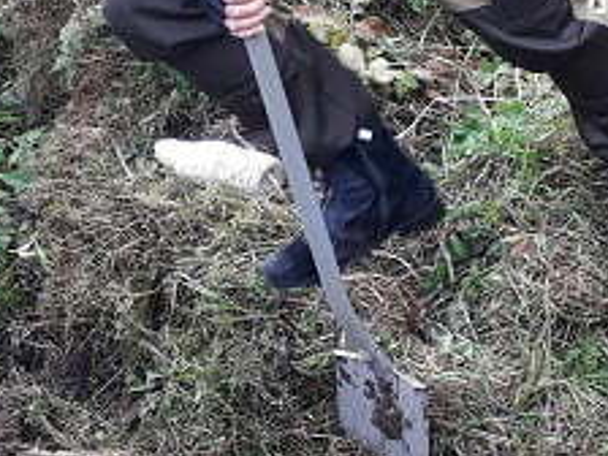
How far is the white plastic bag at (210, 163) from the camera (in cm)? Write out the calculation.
Edge pixels: (153, 151), (282, 176)
Real span ≈ 32.6 cm
Span in pixels = √((282 − 153)² + (176 − 151)²) = 131 px
Focal length ≈ 1330 px
Depth = focal length × real span ÷ span in pixels = 1330 × 32.6 ÷ 131 = 331.0 cm
